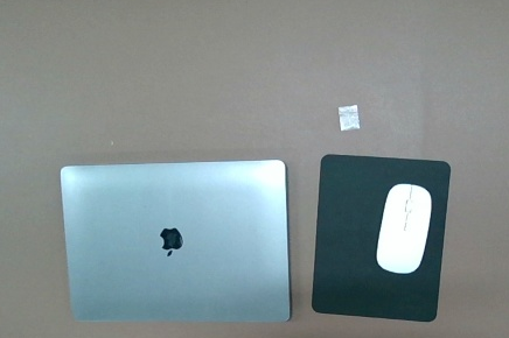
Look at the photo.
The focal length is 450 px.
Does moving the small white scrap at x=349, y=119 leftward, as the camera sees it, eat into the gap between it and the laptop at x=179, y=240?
Yes

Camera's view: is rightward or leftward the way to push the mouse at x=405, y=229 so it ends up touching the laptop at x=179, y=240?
Leftward

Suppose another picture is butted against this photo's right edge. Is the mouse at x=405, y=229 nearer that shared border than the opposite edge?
Yes

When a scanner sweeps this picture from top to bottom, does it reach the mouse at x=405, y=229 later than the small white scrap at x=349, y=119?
Yes

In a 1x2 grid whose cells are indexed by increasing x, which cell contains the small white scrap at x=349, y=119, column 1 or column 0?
Column 1

